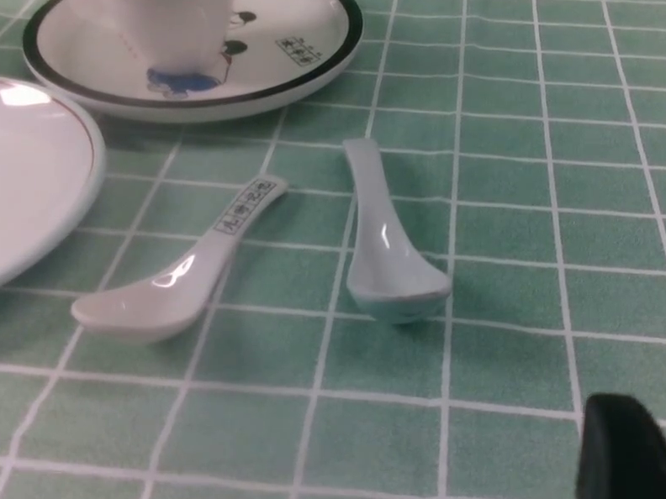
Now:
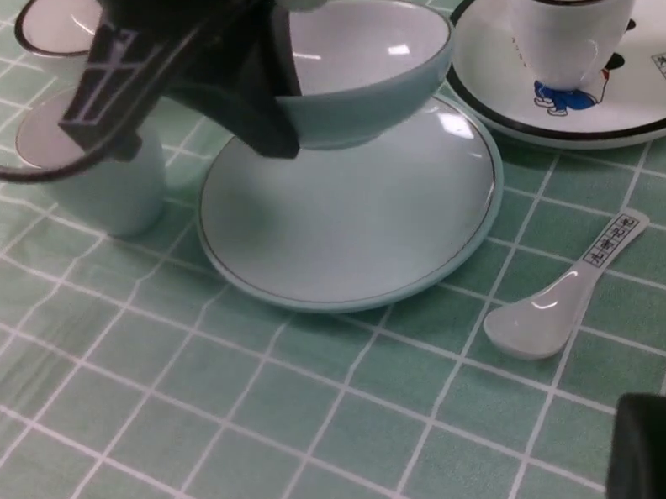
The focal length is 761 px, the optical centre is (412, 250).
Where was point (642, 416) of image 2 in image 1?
on the gripper
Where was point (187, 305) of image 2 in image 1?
out of view
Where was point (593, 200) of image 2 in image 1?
[225, 175]
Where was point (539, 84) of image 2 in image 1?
[152, 71]
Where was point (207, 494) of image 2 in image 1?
out of view
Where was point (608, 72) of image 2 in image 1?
[230, 57]
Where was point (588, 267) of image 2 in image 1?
[220, 236]
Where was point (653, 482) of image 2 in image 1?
on the gripper
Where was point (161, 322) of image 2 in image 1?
out of view
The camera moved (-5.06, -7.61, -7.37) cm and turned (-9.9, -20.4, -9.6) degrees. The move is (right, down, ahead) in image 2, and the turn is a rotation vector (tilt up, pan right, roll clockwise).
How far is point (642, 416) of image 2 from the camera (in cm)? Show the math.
In image 1: it moves with the camera, so can't triangulate
Depth by eye ≈ 10.4 cm
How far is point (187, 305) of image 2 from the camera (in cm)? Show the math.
In image 1: out of view, so can't triangulate
Depth by eye ≈ 43.1 cm
